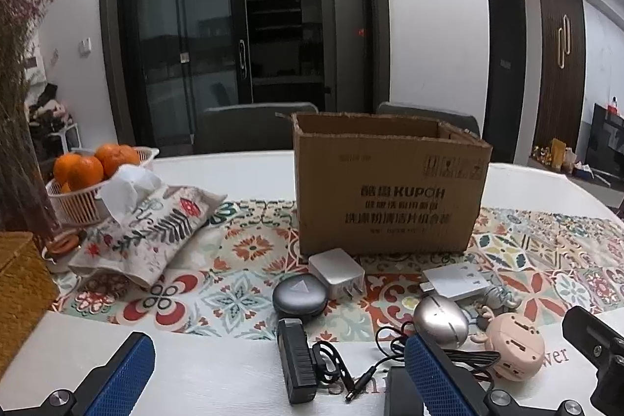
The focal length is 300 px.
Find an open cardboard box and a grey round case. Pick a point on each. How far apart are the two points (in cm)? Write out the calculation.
Open cardboard box: pixel (391, 190), depth ≈ 31.0 cm
Grey round case: pixel (300, 296), depth ≈ 28.2 cm
Offset across the image ≈ 14.9 cm
Depth offset = 31.0 - 28.2 = 2.8 cm
Distance = √(offset across the image² + depth offset²) = √(14.9² + 2.8²) = 15.2 cm
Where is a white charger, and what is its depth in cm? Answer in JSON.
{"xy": [336, 272], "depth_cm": 31.4}
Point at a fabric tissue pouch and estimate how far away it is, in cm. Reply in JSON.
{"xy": [150, 229], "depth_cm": 34.4}
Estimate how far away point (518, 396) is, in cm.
18.4
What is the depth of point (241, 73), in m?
1.43
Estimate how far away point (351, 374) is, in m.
0.23
